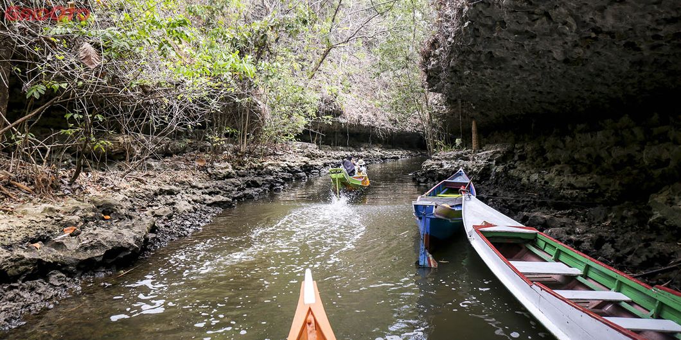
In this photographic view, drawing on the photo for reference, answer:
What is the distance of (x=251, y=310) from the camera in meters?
4.17

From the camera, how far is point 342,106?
26.4m

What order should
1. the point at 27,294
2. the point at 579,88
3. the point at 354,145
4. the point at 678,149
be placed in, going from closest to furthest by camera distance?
the point at 27,294 → the point at 678,149 → the point at 579,88 → the point at 354,145

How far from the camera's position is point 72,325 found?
3746mm

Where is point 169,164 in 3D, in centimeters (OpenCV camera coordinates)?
(-597, -19, 1116)

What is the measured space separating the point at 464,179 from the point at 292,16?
7.80 metres

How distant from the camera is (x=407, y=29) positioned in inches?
593

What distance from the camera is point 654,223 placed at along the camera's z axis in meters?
5.22

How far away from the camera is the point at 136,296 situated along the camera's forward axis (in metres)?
4.48

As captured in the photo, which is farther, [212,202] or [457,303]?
[212,202]

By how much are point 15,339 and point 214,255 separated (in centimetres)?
297

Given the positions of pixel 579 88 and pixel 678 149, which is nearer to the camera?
pixel 678 149

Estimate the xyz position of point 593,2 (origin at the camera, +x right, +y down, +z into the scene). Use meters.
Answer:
(3.21, -2.12, 4.06)

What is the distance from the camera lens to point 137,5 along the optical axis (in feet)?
18.3

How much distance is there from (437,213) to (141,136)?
7.31 meters

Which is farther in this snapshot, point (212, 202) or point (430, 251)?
point (212, 202)

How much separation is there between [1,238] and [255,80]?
6.64 m

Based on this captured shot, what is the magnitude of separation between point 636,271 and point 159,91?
8.76 m

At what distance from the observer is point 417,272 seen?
5.32 m

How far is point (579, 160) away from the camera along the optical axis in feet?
27.5

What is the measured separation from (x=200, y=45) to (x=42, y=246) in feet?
18.5

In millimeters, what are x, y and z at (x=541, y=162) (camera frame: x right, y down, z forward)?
(6315, -232, 10047)

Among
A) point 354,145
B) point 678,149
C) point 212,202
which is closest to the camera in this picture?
point 678,149
